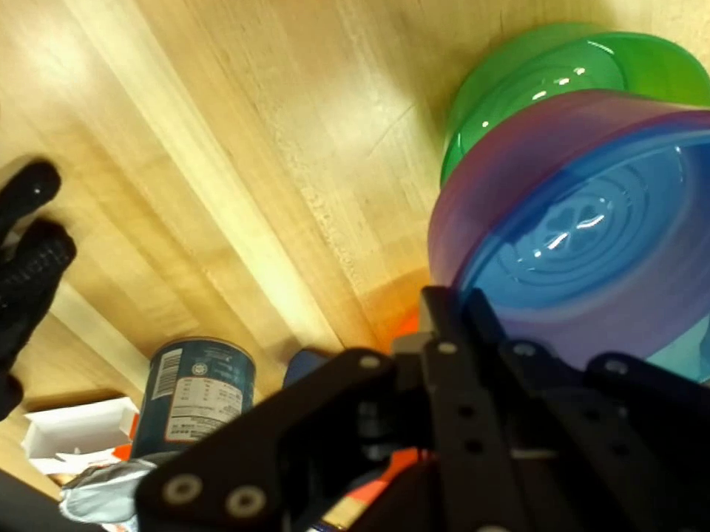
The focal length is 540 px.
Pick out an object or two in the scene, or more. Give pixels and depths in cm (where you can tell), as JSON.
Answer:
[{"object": "green bowl", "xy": [565, 74]}, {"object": "purple-pink bowl", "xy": [524, 157], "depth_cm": 14.9}, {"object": "blue bowl", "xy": [580, 236], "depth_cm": 20.1}]

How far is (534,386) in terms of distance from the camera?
4.34 inches

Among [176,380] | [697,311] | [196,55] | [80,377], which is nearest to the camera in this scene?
[697,311]

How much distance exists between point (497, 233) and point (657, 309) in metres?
0.104

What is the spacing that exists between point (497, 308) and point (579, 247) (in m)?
0.038

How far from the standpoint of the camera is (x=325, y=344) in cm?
39.3

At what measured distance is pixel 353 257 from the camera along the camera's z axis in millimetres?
336

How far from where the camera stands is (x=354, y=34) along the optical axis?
9.55 inches

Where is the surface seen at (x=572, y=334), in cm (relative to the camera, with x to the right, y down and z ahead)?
(8.5, 2.7, 21.3)

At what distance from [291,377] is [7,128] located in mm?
227

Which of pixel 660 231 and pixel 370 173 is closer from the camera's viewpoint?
pixel 660 231

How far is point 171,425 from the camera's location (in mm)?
329

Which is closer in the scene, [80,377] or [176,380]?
[176,380]

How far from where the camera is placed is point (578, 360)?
0.209 metres

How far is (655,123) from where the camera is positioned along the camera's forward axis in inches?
5.10

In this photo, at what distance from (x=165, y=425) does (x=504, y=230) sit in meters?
0.267

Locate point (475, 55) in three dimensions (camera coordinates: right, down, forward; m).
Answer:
(0.056, -0.098, 0.252)

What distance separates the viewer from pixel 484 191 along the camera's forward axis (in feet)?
0.508
